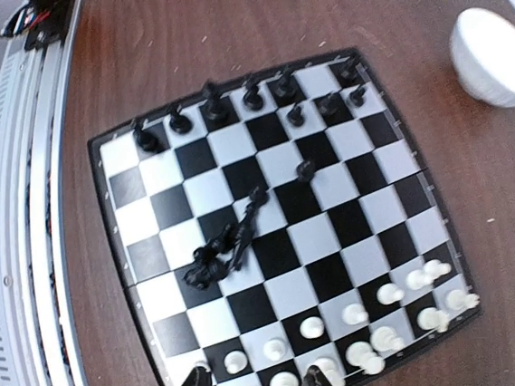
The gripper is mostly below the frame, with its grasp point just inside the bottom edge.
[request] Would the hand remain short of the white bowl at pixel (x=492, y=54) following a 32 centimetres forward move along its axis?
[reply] No.
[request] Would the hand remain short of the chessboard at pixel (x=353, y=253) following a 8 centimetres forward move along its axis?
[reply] Yes.
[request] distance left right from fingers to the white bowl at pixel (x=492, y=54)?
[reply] Something like 0.24 metres to the right.
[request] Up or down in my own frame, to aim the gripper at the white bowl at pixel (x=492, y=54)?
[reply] It's up in the gripper's frame.
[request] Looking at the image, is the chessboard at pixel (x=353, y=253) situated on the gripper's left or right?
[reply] Right for the chessboard at pixel (x=353, y=253).
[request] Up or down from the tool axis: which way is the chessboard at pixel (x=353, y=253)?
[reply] Shift down.
